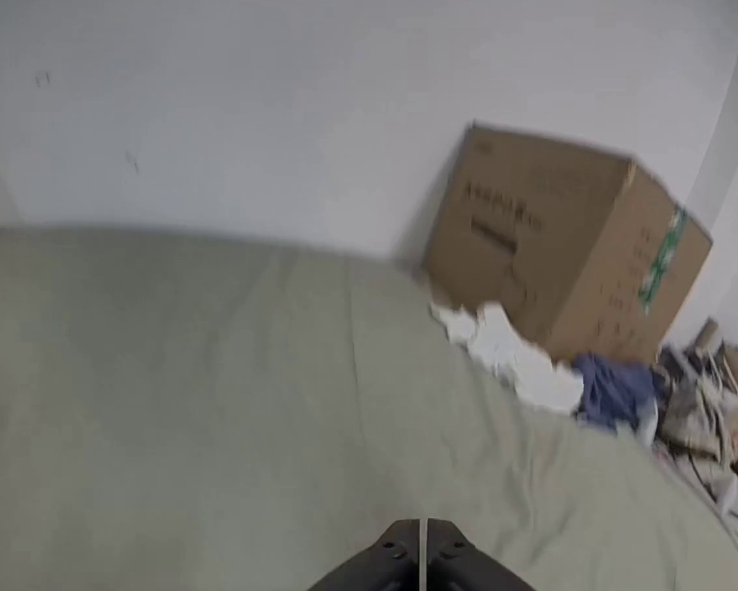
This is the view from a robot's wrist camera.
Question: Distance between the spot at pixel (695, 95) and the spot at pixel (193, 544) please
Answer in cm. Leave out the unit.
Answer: 237.1

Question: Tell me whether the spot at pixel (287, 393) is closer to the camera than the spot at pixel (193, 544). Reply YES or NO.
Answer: NO.

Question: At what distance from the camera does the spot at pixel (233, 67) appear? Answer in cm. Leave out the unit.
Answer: 83.4

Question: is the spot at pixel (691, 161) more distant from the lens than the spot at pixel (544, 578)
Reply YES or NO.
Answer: YES.

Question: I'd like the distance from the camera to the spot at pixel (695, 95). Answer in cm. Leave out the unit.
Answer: 121.7

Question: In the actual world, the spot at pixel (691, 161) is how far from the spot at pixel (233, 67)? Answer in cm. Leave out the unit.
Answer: 211.9

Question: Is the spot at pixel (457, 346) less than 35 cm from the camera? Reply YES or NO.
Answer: NO.

